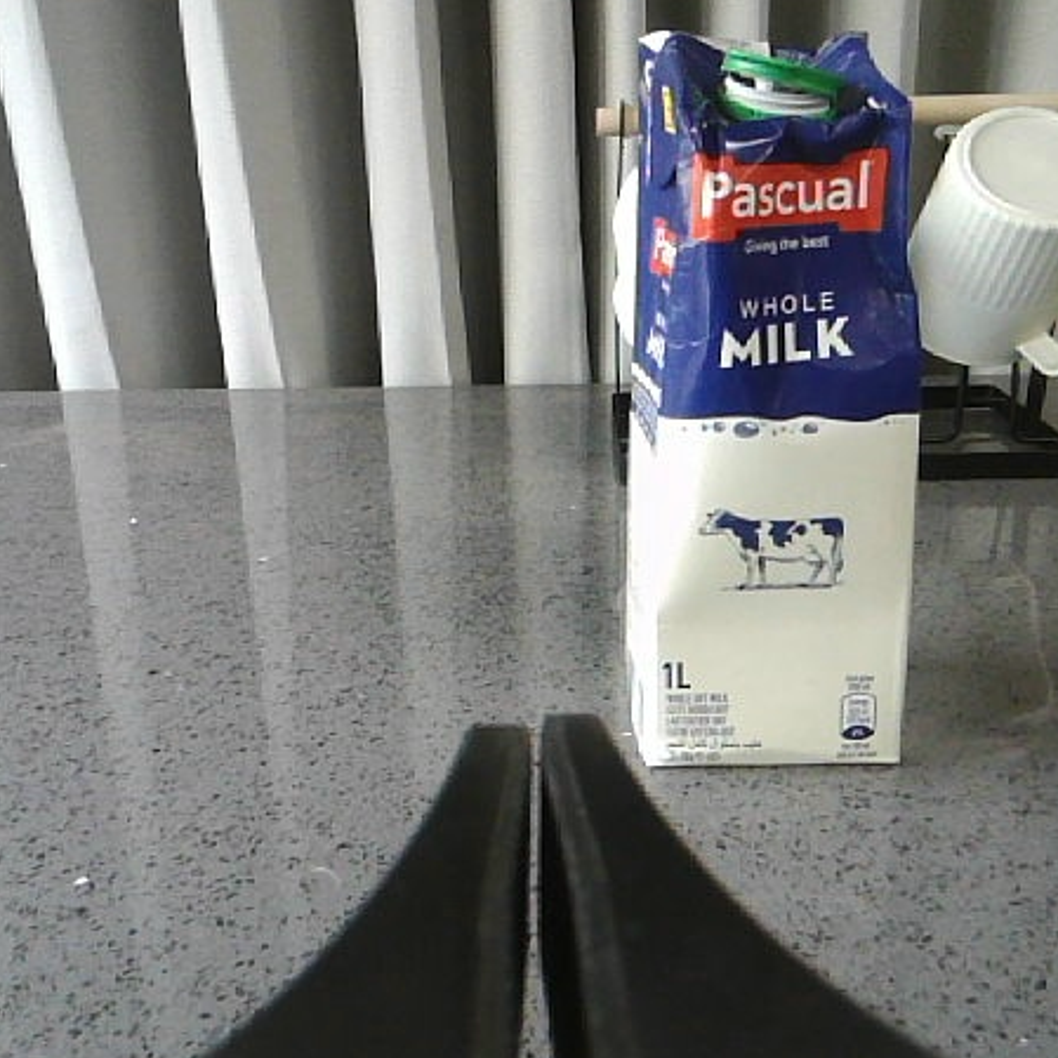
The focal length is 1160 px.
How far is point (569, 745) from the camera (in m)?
0.11
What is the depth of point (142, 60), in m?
0.74
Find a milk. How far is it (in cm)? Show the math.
Location: (774, 418)
Endpoints: (765, 57), (779, 762)
Size in pixels = sqrt((779 - 765)^2 + (762 - 57)^2) = 705 px
Actual size: about 19.0 cm
Distance from the camera = focal length * actual size / size in pixels = 1160 * 19.0 / 705 = 31.3 cm
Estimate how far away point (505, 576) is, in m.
0.48
